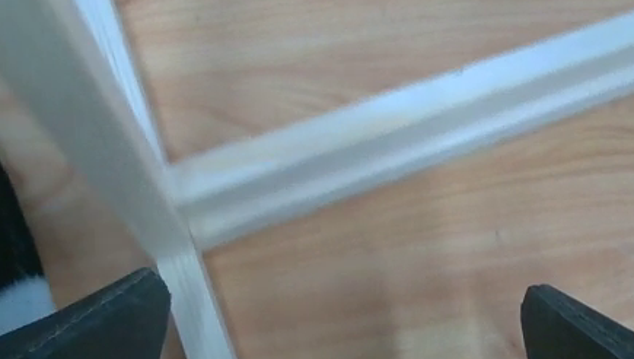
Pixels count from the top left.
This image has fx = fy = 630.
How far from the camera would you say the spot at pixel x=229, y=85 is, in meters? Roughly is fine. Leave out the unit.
0.24
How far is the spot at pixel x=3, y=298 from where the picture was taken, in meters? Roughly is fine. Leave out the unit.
0.19
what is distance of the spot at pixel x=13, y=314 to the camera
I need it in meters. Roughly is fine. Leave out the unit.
0.19
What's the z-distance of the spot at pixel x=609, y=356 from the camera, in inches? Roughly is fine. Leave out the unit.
4
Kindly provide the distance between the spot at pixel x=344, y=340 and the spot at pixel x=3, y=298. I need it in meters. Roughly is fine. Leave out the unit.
0.10
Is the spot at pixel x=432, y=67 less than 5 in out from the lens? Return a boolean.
false
